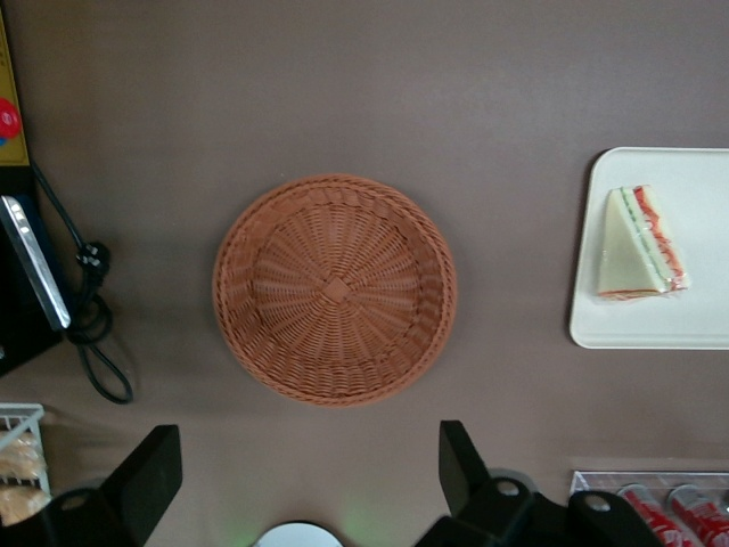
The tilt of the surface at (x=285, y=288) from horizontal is 4 deg.
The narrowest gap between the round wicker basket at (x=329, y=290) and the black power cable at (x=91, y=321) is 147 millimeters.
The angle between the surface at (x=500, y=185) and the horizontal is 0 deg.
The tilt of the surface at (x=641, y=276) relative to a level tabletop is 72 deg.
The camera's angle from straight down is 14 deg.
